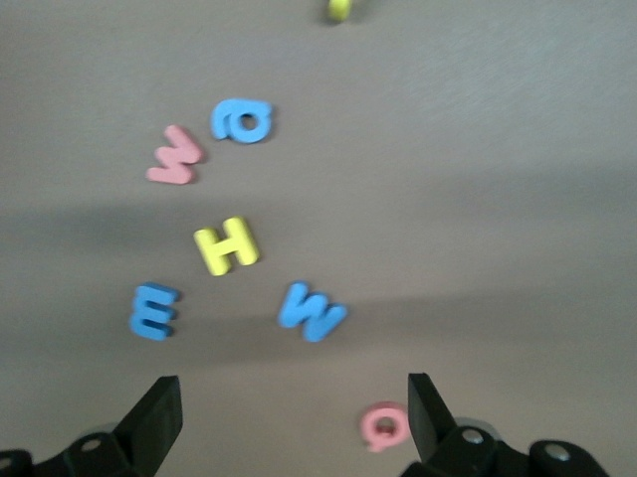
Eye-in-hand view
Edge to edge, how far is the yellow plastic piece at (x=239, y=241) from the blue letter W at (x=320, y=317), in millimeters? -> 27 mm
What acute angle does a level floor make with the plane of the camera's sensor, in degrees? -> 13°
